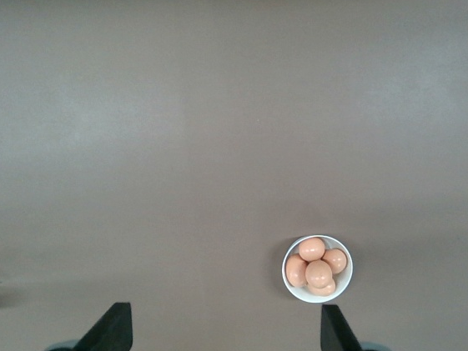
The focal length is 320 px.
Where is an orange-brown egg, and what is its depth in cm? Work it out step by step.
Pixel: (295, 265)
Opposite edges: (296, 254), (296, 286)
Size in the image = 286 - 254 = 32 px
True size ≈ 5.2 cm
Depth = focal length · true size / size in the image = 320 · 5.2 / 32 = 52.0 cm
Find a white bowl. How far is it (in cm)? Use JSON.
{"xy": [342, 279], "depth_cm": 55.1}
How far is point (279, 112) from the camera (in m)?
0.549
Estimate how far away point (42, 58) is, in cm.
53.3
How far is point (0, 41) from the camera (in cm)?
52.9
